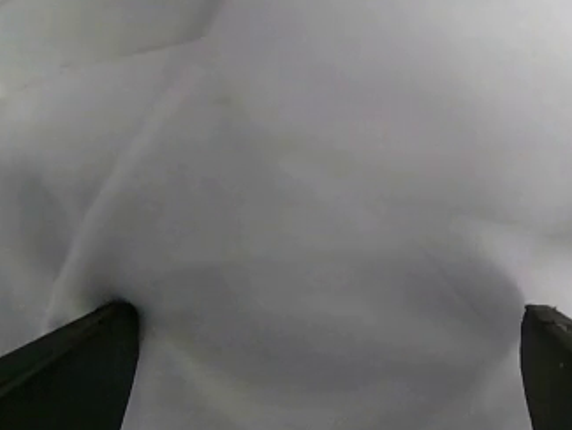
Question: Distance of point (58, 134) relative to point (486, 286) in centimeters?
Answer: About 9.5 centimetres

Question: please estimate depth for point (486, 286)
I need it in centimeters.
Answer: About 15.2 centimetres

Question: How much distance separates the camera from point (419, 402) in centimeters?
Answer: About 15.8 centimetres

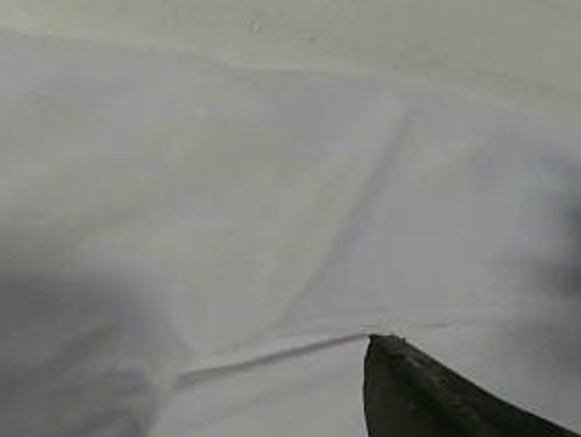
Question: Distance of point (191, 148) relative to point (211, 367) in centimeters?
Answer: About 7.9 centimetres

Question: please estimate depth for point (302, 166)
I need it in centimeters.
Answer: About 27.6 centimetres

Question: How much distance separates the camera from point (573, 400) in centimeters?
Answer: About 44.7 centimetres

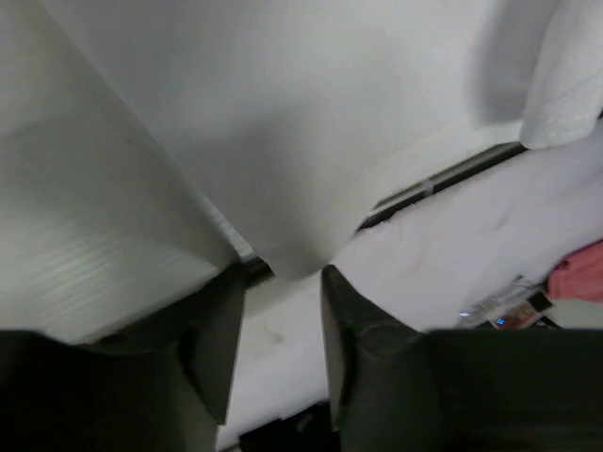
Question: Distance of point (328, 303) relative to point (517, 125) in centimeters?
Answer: About 11.7 centimetres

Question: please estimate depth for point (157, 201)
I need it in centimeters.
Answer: About 10.2 centimetres

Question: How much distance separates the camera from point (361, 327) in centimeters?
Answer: About 8.2 centimetres

